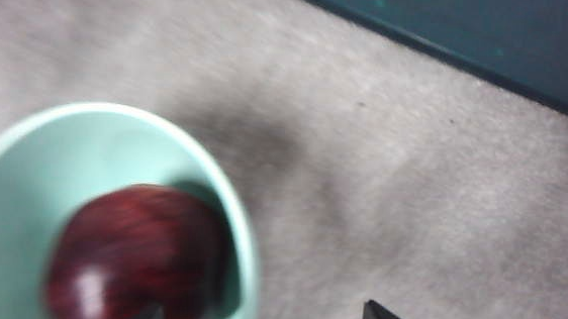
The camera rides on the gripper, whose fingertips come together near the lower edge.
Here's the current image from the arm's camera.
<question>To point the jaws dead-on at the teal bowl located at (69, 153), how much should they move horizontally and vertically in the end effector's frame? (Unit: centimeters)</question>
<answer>7.3 cm left / 2.9 cm up.</answer>
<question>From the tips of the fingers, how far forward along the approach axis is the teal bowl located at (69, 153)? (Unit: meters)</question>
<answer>About 0.065 m.</answer>
